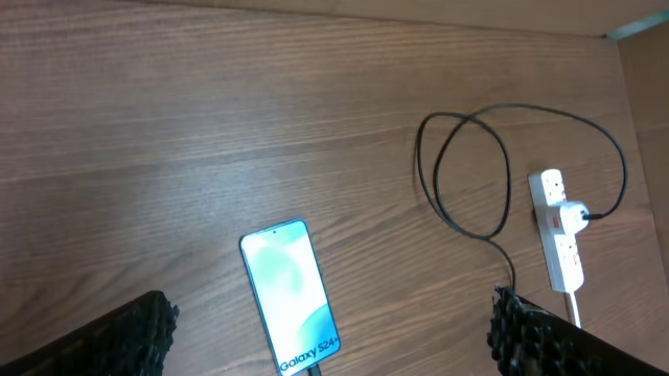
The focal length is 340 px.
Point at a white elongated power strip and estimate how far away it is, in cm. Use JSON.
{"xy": [547, 184], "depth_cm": 56.1}
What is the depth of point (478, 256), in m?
0.511
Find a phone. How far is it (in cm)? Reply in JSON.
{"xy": [277, 250], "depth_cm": 36.7}
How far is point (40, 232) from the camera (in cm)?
28.8
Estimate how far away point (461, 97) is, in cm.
53.1
